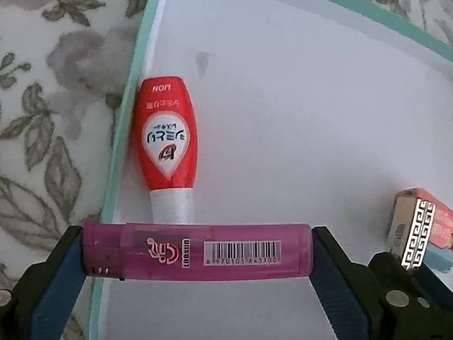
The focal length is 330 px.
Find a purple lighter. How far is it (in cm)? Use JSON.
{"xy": [197, 251], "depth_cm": 10.6}
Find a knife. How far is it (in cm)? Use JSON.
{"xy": [442, 229], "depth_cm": 16.9}
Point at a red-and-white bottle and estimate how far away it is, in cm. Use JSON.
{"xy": [165, 145], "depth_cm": 14.7}
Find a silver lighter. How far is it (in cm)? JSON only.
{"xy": [415, 232], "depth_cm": 15.2}
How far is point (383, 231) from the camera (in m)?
0.18
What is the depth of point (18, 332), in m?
0.06
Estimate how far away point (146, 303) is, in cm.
14.8
